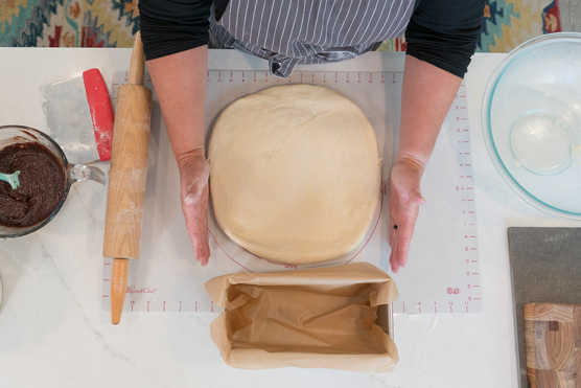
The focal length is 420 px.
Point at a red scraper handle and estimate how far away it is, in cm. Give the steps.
Pixel: (99, 111)
Edge pixels: (92, 69), (108, 159)
Span in the image = √((108 − 92)² + (159 − 69)²) = 91 px
Real span ≈ 14.8 cm
Depth = focal length × real span ÷ span in the image = 420 × 14.8 ÷ 91 = 68.3 cm
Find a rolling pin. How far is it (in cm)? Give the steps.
Pixel: (128, 177)
Edge pixels: (115, 323), (138, 32)
Span in the image = √((138 − 115)² + (323 − 32)²) = 292 px
Real span ≈ 43.6 cm
Depth = focal length × real span ÷ span in the image = 420 × 43.6 ÷ 292 = 62.7 cm
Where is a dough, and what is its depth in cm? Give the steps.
Pixel: (294, 173)
Edge pixels: (262, 91), (327, 258)
Span in the image = √((327 − 262)² + (258 − 91)²) = 179 px
Real span ≈ 28.5 cm
Depth = focal length × real span ÷ span in the image = 420 × 28.5 ÷ 179 = 66.9 cm
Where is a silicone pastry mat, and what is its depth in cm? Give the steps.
Pixel: (435, 225)
Edge pixels: (106, 259), (472, 197)
Span in the image = √((472 − 106)² + (259 − 197)²) = 371 px
Real span ≈ 60.4 cm
Depth = focal length × real span ÷ span in the image = 420 × 60.4 ÷ 371 = 68.4 cm
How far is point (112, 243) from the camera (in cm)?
60.9
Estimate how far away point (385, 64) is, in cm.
73.0
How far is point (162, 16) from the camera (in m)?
0.574
